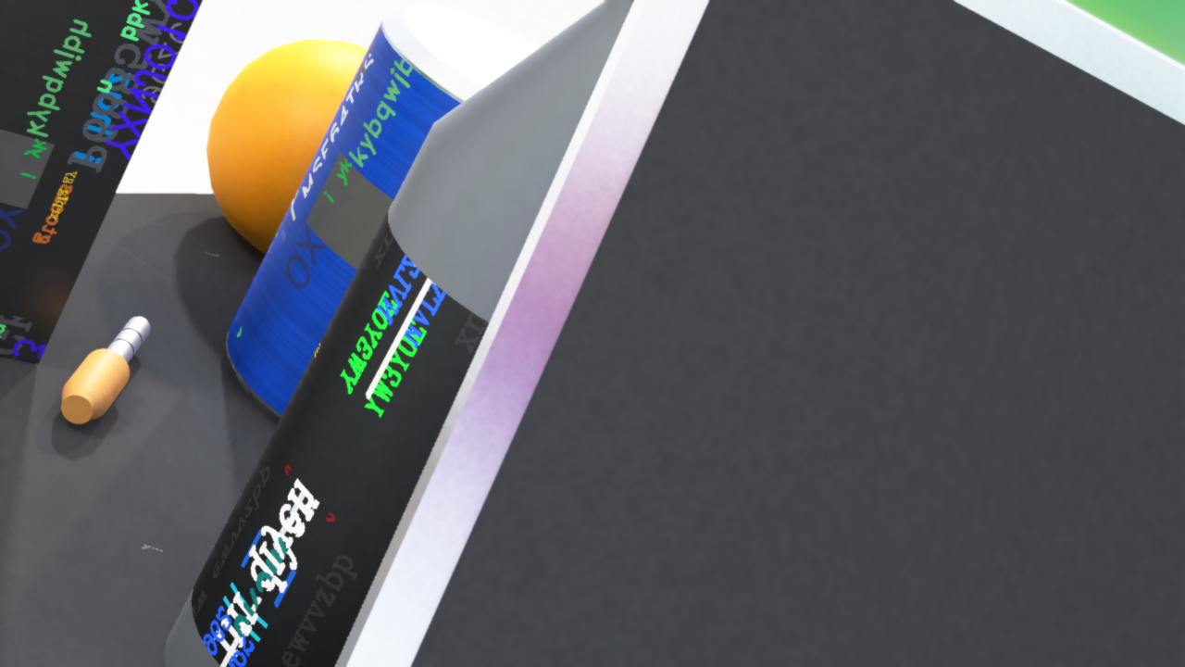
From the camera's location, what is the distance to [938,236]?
295 mm

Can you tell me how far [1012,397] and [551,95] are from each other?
98mm

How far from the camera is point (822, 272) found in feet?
0.955

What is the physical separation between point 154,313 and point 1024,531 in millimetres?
291

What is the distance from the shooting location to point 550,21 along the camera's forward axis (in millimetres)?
4786

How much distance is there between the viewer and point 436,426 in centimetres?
34.3

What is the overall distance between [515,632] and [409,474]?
7.0 cm

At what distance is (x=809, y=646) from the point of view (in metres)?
0.295

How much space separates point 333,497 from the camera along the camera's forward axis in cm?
35.4

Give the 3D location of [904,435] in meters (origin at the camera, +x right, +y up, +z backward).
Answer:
(0.050, -0.016, -0.297)

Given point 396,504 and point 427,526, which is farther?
point 396,504

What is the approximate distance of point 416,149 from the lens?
0.464 m

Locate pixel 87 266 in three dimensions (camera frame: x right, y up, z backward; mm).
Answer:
(-142, 19, -522)

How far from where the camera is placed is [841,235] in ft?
0.956

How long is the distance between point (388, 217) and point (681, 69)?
90 mm

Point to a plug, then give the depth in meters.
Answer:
(103, 375), 0.452 meters

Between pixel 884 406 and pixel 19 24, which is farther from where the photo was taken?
pixel 19 24

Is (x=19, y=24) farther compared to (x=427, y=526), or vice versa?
(x=19, y=24)
